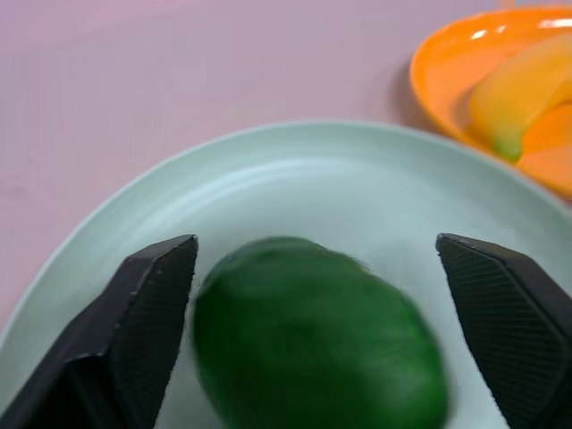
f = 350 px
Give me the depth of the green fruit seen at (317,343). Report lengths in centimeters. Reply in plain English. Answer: From where the picture was taken, the green fruit seen at (317,343) is about 7.5 centimetres away.
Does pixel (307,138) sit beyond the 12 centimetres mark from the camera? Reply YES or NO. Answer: YES
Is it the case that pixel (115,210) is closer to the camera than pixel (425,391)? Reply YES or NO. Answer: NO
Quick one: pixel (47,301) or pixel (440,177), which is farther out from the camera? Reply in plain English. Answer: Of pixel (440,177) and pixel (47,301), the one with the larger depth is pixel (440,177).
